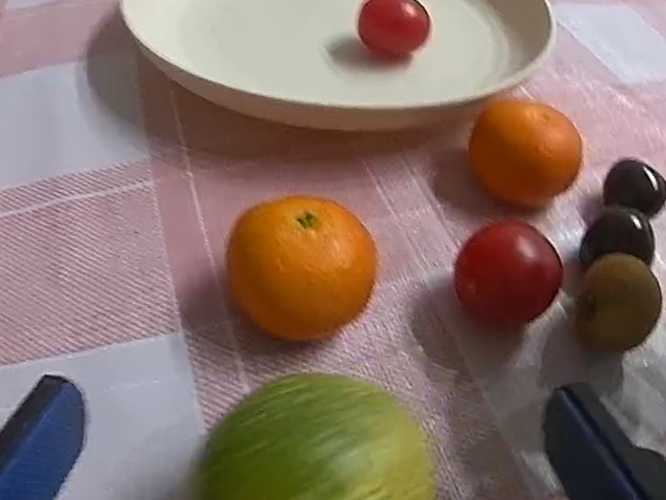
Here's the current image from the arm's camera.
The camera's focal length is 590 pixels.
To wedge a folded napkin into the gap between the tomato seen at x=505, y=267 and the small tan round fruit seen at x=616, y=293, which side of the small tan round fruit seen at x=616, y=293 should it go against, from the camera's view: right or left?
left
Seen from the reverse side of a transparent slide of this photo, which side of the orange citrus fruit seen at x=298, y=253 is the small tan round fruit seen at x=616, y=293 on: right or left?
left
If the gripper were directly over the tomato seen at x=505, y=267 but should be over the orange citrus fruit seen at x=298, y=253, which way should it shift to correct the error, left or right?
left
